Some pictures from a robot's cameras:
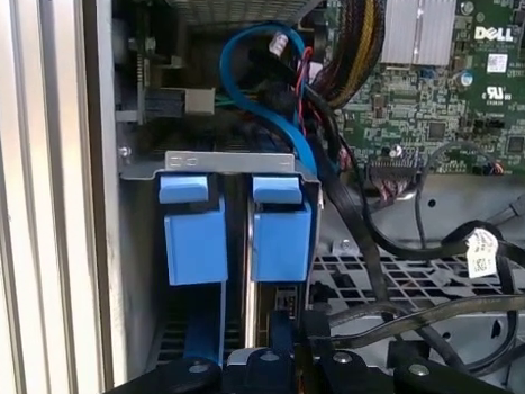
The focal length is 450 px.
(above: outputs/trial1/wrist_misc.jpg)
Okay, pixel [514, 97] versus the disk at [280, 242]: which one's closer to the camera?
the disk at [280, 242]
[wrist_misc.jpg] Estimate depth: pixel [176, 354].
9 inches
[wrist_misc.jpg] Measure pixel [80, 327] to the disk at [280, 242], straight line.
9 inches
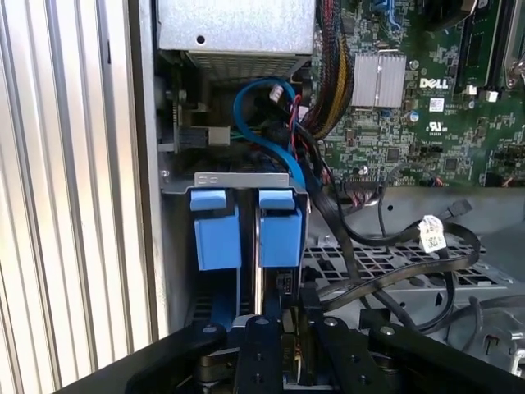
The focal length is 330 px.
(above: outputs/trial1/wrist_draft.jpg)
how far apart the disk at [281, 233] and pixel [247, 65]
3 inches
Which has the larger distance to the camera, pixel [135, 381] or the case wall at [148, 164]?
the case wall at [148, 164]
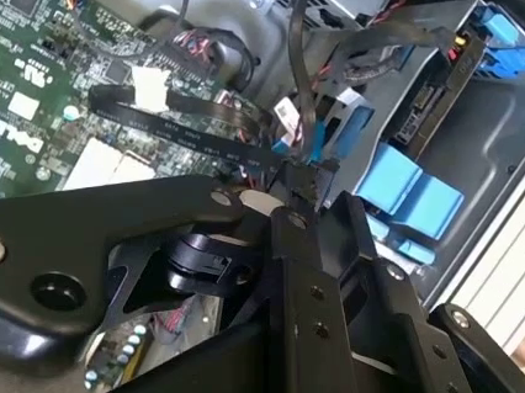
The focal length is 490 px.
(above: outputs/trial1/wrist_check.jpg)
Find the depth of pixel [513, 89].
10 inches
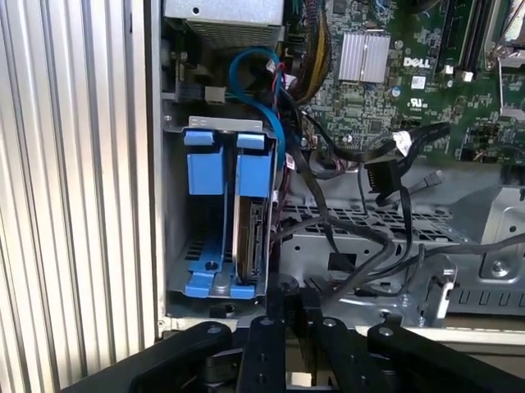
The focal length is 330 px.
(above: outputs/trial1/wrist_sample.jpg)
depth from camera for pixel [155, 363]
4 inches
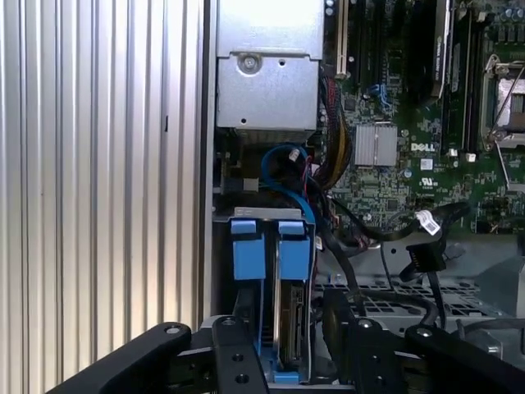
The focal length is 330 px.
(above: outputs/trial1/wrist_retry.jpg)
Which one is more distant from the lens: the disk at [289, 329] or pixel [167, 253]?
pixel [167, 253]
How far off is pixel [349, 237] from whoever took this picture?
14 inches
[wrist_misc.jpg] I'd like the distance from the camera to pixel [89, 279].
13 inches
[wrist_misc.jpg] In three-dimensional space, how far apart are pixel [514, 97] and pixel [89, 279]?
13 inches
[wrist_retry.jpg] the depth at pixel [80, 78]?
14 inches
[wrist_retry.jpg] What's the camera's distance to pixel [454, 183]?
14 inches
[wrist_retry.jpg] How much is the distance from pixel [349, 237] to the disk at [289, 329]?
6 inches
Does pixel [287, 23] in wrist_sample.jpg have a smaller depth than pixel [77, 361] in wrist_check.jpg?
no
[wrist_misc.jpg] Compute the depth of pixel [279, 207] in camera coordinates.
6 inches
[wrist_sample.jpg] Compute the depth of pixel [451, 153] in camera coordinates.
13 inches
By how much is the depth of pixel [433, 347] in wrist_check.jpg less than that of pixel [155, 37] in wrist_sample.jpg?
3 inches
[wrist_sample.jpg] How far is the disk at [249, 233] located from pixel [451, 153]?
10 inches
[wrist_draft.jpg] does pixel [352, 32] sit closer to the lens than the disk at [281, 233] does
no
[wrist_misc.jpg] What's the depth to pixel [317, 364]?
5 inches
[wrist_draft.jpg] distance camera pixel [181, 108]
6 inches
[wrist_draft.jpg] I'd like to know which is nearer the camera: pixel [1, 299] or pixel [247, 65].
pixel [247, 65]
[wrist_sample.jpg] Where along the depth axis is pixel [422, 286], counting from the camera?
10 inches
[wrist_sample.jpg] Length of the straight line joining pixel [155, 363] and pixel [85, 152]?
13 inches
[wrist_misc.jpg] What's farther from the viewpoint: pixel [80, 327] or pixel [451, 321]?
pixel [80, 327]
